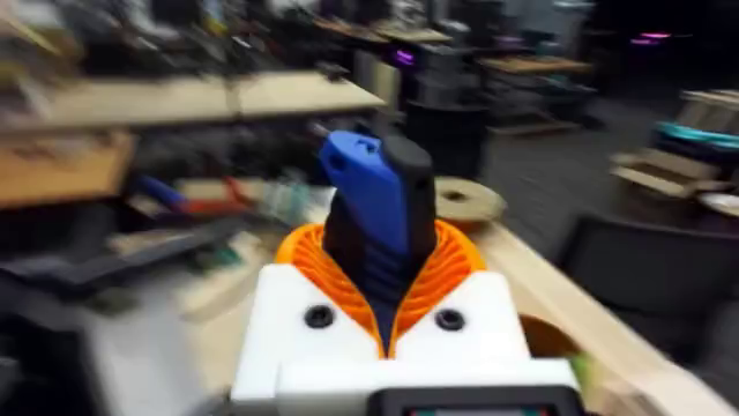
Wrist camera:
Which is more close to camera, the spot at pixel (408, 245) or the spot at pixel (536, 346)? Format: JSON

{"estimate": "spot at pixel (408, 245)"}

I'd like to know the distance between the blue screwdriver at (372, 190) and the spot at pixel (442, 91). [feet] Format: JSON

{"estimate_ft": 13.7}

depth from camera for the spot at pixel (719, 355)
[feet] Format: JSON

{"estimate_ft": 5.9}

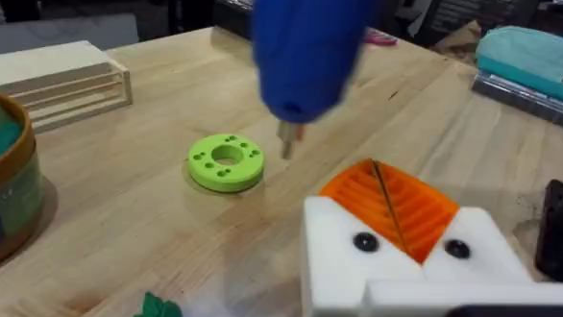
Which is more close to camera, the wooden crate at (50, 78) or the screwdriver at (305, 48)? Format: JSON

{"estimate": "screwdriver"}

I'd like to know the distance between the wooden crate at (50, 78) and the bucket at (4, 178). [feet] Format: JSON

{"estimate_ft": 0.7}

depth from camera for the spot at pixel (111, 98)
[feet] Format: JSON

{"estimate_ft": 1.6}

